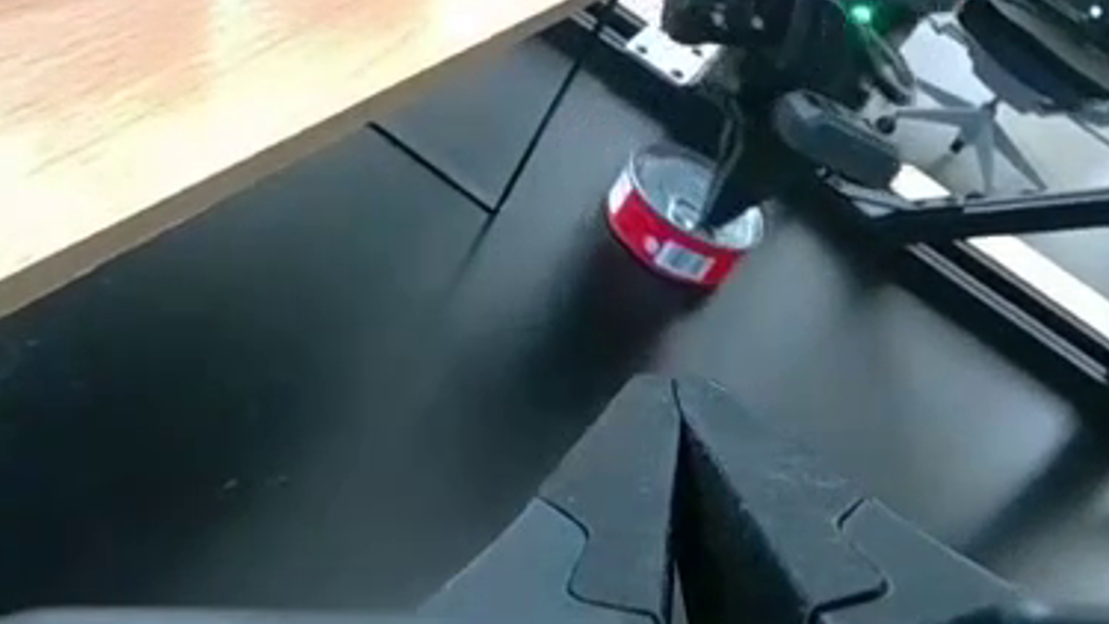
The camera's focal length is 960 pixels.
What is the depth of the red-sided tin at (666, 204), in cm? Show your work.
Real span ≈ 8.3 cm
Edge pixels: (624, 166), (734, 264)
Apparent span = √((734 - 624)² + (264 - 166)²) = 147 px
Distance = focal length × real span / apparent span = 960 × 8.3 / 147 = 54.2 cm
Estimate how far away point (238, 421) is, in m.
0.347
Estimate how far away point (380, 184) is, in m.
0.479
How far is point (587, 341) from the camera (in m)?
0.466
